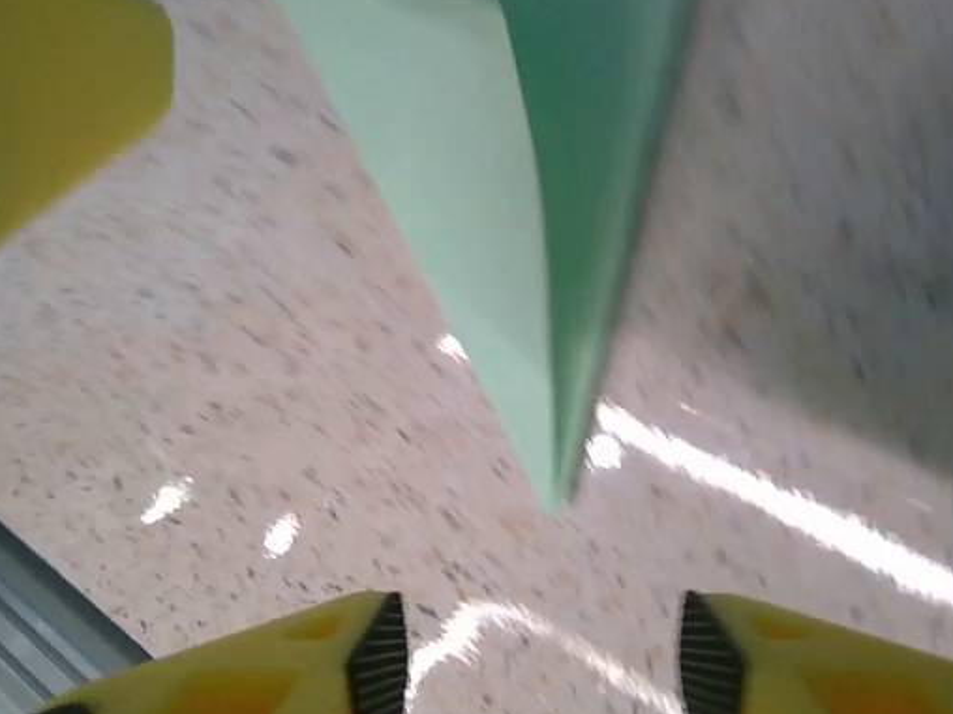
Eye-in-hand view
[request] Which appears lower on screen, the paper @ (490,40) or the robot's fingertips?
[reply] the robot's fingertips
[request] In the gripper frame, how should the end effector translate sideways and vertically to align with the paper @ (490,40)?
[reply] 0.009 metres to the left, 0.065 metres up
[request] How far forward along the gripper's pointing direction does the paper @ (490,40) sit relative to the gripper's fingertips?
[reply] about 0.073 metres
